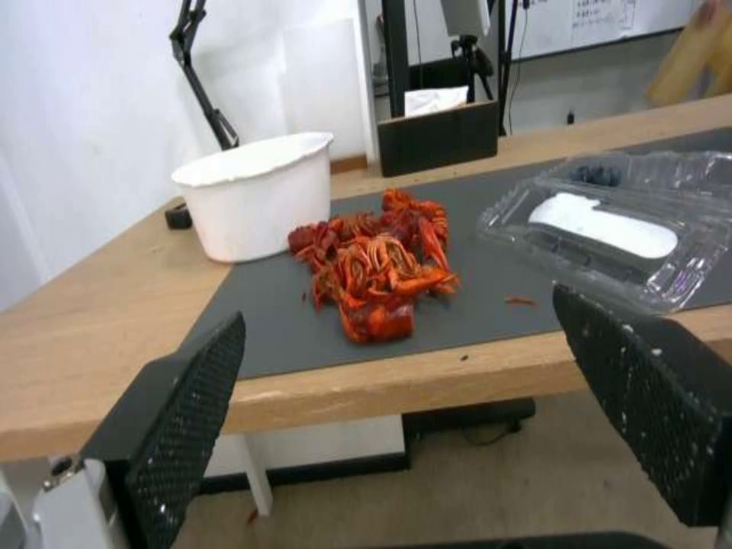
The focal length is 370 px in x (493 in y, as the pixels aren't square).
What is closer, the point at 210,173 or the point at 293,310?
the point at 293,310

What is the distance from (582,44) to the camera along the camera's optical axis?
7.631 feet

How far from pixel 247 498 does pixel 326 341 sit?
1055mm

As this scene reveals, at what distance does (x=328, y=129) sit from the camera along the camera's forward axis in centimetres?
80.8

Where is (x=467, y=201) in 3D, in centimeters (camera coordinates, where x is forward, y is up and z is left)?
(52.4, 8.1, -14.3)

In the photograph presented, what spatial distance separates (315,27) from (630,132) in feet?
2.041

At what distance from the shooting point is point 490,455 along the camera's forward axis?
1158mm

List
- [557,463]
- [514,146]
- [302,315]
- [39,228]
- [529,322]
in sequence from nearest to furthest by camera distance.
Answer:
[529,322] → [302,315] → [514,146] → [39,228] → [557,463]

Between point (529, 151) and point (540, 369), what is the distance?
0.511m

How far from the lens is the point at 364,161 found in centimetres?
81.3

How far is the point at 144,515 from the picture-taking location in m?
0.069

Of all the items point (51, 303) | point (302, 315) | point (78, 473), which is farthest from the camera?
point (51, 303)

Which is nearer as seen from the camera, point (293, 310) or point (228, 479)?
point (293, 310)

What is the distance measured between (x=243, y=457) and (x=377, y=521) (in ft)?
1.334

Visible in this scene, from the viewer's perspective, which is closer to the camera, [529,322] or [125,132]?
[529,322]

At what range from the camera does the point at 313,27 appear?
2.486 feet

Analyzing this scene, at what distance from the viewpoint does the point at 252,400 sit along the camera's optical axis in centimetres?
27.4

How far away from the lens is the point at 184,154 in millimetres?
845

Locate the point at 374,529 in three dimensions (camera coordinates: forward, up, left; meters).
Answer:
(1.041, -0.530, -0.025)

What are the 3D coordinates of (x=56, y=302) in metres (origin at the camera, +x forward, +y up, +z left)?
(0.485, -0.024, 0.407)

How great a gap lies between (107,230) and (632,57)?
10.524 feet

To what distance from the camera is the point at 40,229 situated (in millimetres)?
902

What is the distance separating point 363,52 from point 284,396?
65.6 cm
